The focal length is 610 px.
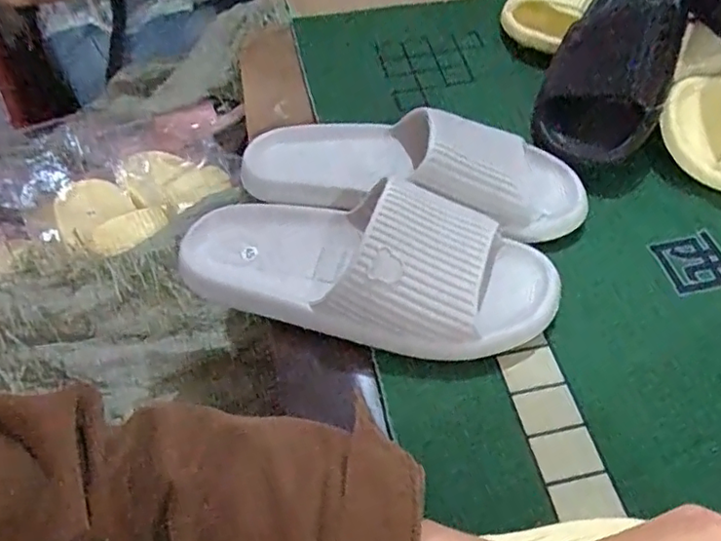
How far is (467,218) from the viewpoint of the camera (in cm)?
43.6

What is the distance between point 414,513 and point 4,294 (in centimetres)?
43.0

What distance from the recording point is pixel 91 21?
953 mm

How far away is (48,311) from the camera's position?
55.2 centimetres

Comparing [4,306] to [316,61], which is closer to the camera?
[4,306]

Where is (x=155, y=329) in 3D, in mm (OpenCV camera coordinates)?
(-195, 57, 588)

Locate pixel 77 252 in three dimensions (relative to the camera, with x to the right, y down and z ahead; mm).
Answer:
(-260, -16, 569)

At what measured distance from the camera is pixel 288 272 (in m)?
0.464

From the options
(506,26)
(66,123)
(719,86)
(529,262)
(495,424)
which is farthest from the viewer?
(66,123)

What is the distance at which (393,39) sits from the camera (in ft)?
2.246

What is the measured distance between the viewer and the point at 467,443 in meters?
0.388

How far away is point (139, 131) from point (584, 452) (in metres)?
0.713

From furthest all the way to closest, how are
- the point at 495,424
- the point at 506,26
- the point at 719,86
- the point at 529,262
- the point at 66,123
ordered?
the point at 66,123 > the point at 506,26 > the point at 719,86 > the point at 529,262 > the point at 495,424

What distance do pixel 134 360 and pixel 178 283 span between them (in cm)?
8.9

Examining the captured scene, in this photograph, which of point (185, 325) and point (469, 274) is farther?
point (185, 325)

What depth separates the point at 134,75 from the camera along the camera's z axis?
91.5cm

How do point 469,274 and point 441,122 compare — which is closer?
point 469,274

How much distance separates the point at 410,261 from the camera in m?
0.414

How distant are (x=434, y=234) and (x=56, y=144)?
61.4cm

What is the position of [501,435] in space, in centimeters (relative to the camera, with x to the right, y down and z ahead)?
(9.0, 10.5, 38.9)

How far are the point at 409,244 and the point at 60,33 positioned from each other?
0.878 m

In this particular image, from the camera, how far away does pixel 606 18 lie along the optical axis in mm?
590

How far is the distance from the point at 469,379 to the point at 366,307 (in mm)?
85
